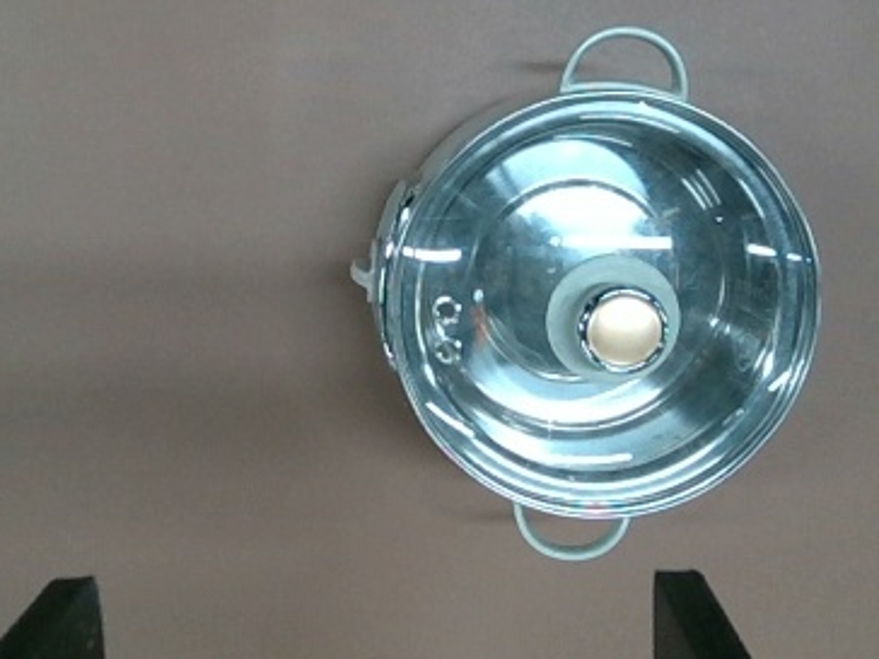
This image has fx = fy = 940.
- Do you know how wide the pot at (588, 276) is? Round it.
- ~24 cm.
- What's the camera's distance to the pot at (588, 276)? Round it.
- ~49 cm.
